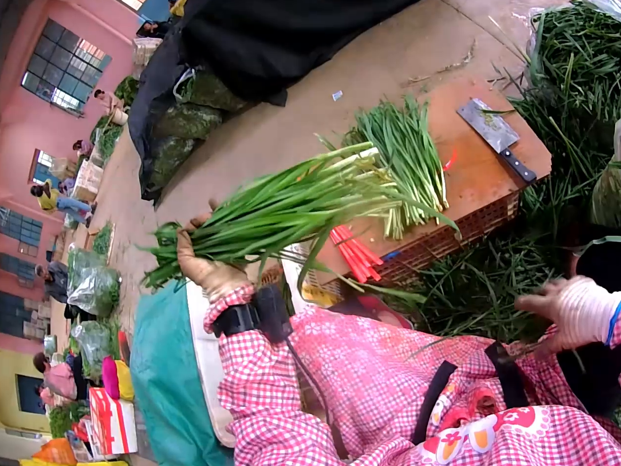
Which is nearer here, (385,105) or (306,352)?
(306,352)

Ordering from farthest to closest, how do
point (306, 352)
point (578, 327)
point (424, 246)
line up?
point (424, 246)
point (306, 352)
point (578, 327)

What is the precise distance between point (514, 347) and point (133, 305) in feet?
7.501

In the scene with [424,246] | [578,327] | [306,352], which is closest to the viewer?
[578,327]

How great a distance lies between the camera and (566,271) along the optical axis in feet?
1.800

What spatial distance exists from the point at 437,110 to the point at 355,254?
42.4 cm

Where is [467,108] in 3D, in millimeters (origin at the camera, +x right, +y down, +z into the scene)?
(372, -316, 631)

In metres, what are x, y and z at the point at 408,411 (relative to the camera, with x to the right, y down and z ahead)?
(0.145, 0.286, 0.404)

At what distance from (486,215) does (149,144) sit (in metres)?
1.882

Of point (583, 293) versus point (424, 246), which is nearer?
point (583, 293)

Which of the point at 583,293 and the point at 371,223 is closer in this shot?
the point at 583,293

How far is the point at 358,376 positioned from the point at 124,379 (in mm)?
2180

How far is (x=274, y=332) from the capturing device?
364mm

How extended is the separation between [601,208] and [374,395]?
0.601m

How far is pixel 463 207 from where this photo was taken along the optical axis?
567 mm

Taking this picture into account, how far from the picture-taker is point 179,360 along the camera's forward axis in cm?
85.7

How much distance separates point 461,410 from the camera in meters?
0.333

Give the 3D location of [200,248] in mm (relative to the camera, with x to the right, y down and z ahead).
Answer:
(-151, 20, 395)

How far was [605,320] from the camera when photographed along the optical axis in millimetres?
200

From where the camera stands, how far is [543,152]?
48.8 centimetres

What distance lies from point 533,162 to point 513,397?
0.458 meters

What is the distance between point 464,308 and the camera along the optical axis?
67.1 cm

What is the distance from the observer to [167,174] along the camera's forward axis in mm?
1984
